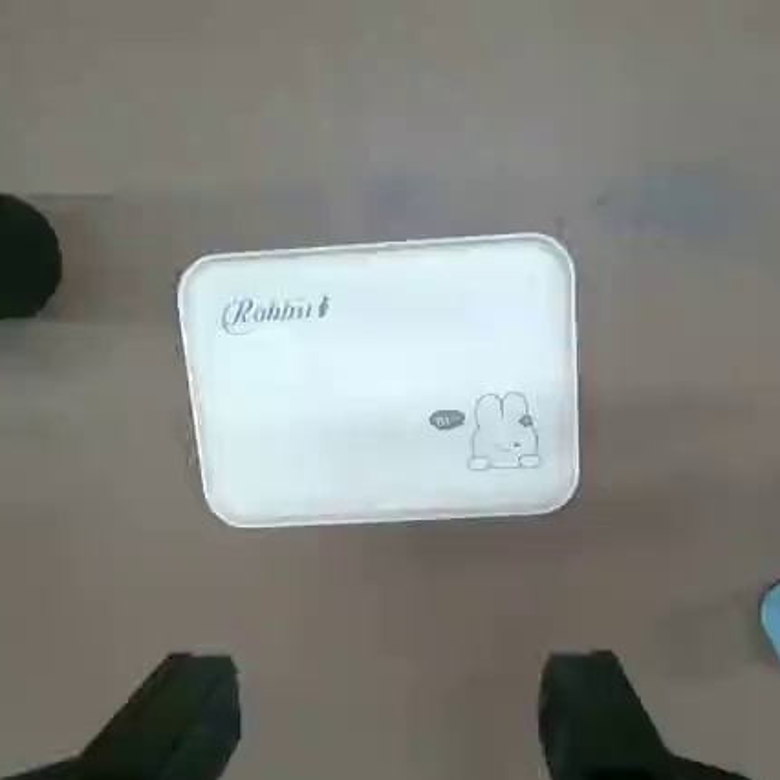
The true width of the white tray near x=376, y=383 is 219 millimeters.
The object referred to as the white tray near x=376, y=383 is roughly 309 millimeters long.
